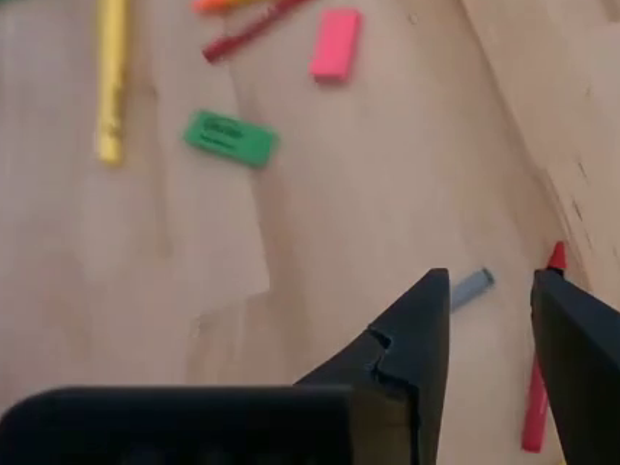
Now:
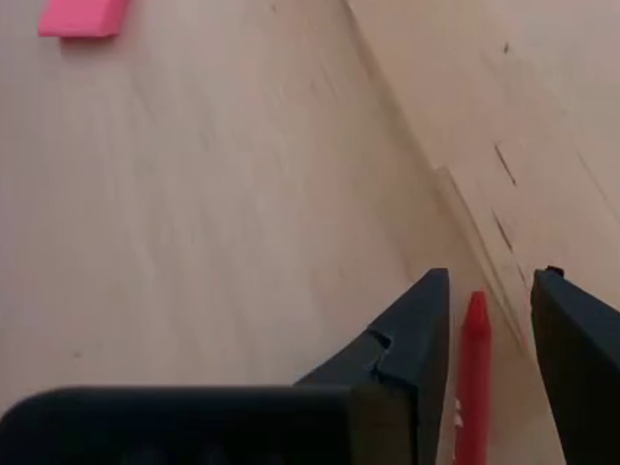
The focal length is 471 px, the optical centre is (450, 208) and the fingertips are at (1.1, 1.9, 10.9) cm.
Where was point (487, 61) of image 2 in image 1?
[576, 99]
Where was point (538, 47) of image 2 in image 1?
[611, 90]
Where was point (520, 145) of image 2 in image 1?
[593, 156]
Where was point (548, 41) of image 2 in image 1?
[618, 86]
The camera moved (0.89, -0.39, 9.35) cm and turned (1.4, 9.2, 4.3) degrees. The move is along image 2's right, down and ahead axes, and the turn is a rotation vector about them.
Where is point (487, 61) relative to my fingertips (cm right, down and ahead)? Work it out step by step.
Match in image 1: (576, 99)
Lens distortion: small
With the camera's turn undone = (576, 99) rotated by (-1.4, -9.2, -4.3) degrees = (490, 108)
Shift in y = 108 - 61 = 47 px
Pixels from centre = 108 - 208 = -100 px
Depth = (focal length · move down - pixels from centre · move ahead) / shift = (471 · (-0.39) - (-100) · 9.35) / 47 = (-183.69 - (-935)) / 47 = 751.31 / 47 = 16.0 cm
Right of the camera = (x - centre x) · depth / focal length = (487 - 450) · 16.0 / 471 = 1.3 cm
Down from the camera = (y - centre y) · depth / focal length = (61 - 208) · 16.0 / 471 = -5.0 cm
Offset = (right, down, depth) - fingertips = (1.3, -5.0, 16.0) - (1.1, 1.9, 10.9) = (0.2, -6.9, 5.1) cm
Would closing now pinch that exact spot? no
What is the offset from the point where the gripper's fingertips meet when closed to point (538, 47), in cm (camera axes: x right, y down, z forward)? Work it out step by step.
Match in image 1: (611, 90)
Lens distortion: small
With the camera's turn undone = (611, 90) rotated by (-1.4, -9.2, -4.3) degrees = (521, 98)
Shift in y = 98 - 47 = 51 px
Pixels from centre = 98 - 208 = -110 px
Depth = (focal length · move down - pixels from centre · move ahead) / shift = (471 · (-0.39) - (-110) · 9.35) / 51 = (-183.69 - (-1028.5)) / 51 = 844.81 / 51 = 16.6 cm
Right of the camera = (x - centre x) · depth / focal length = (538 - 450) · 16.6 / 471 = 3.1 cm
Down from the camera = (y - centre y) · depth / focal length = (47 - 208) · 16.6 / 471 = -5.7 cm
Offset = (right, down, depth) - fingertips = (3.1, -5.7, 16.6) - (1.1, 1.9, 10.9) = (2.0, -7.6, 5.7) cm
Would closing now pinch that exact spot? no
